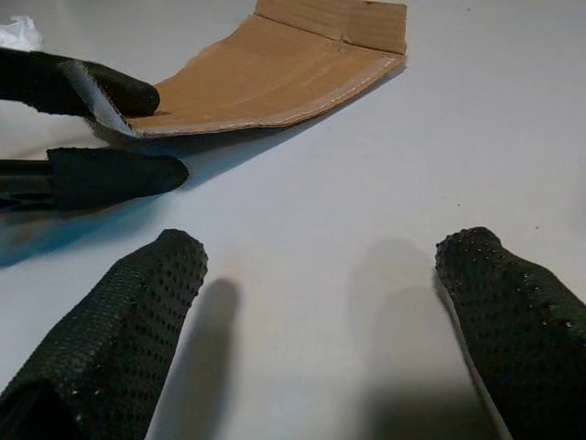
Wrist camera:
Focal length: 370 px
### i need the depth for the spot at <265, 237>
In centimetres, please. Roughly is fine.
14

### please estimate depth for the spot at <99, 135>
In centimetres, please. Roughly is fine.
22

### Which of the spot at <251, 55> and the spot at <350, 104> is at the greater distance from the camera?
spot at <251, 55>

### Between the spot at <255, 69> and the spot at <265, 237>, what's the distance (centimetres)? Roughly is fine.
15

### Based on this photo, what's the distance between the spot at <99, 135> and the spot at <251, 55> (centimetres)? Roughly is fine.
12

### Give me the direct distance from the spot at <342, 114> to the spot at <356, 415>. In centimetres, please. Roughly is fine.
15

